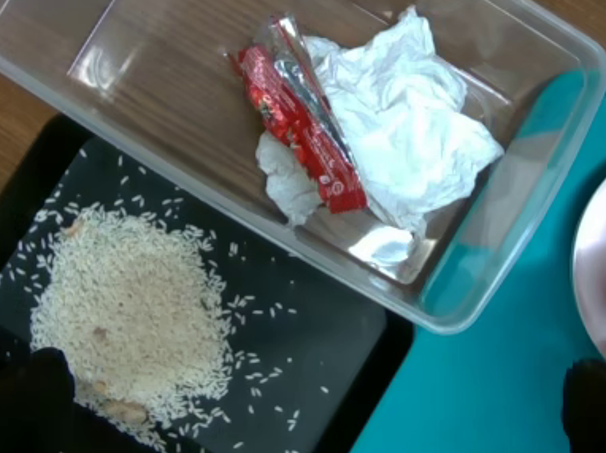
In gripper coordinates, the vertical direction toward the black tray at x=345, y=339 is down.
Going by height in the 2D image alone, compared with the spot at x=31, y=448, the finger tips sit higher.
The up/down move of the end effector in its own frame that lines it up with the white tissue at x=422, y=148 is 5.2 cm down.
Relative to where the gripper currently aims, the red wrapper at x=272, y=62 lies 3.1 cm left and 0.6 cm up.
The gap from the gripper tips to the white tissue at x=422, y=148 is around 27.0 cm.
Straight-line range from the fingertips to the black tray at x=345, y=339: 27.6 cm.
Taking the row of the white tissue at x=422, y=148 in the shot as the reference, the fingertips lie below it.
